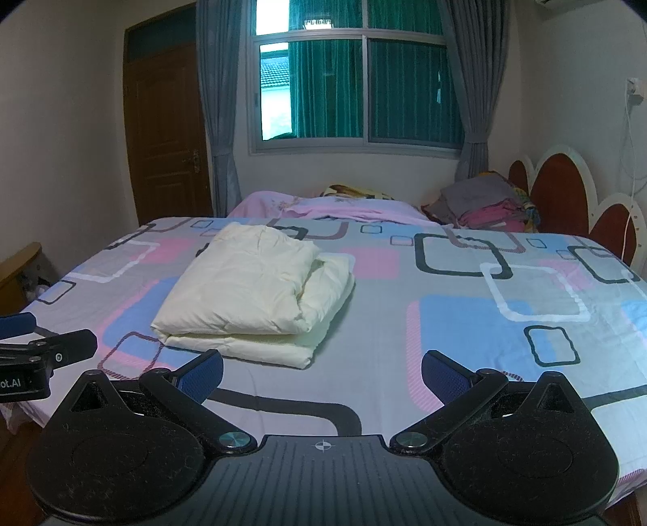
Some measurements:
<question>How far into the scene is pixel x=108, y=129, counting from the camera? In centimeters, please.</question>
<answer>180.7</answer>
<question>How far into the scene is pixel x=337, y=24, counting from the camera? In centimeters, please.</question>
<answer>156.0</answer>
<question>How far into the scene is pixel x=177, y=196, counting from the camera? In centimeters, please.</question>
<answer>219.7</answer>
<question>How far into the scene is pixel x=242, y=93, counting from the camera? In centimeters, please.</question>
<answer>183.5</answer>
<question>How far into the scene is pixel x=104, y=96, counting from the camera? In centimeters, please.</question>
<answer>163.4</answer>
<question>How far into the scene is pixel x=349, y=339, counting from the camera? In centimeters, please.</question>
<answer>42.7</answer>
